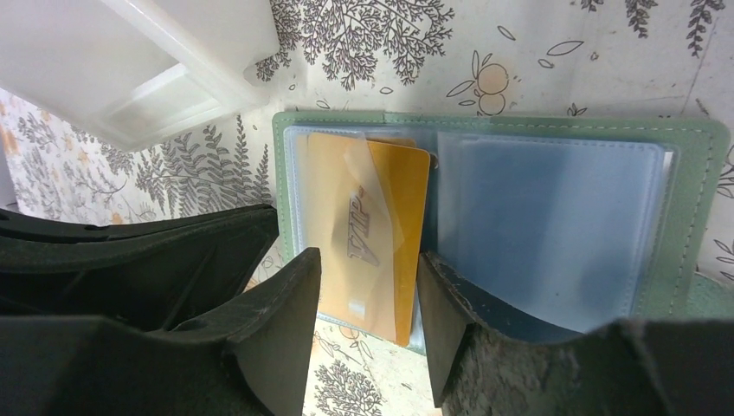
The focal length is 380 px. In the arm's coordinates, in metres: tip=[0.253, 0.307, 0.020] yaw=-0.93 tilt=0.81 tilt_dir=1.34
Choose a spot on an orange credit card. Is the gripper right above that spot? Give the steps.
Orange credit card: at (372, 235)
Where the gripper would land: (374, 254)
Offset right in the picture ≈ -0.001 m
Offset up in the picture ≈ 0.008 m
Picture right, in the arm's axes = (cos(yaw), sin(yaw)) = (cos(-0.93), sin(-0.93)) = (0.598, -0.802)
Picture up, in the arm's axes = (-sin(yaw), cos(yaw)) = (0.802, 0.598)
Move = offset right × picture right + offset up × picture up = -0.001 × (0.598, -0.802) + 0.008 × (0.802, 0.598) = (0.006, 0.006) m
Target = tip + move = (0.253, 0.307) + (0.006, 0.006) = (0.259, 0.313) m
Distance to move = √(0.006² + 0.006²) = 0.008 m
Lined up (within 0.02 m)? 0.008 < 0.02, so yes
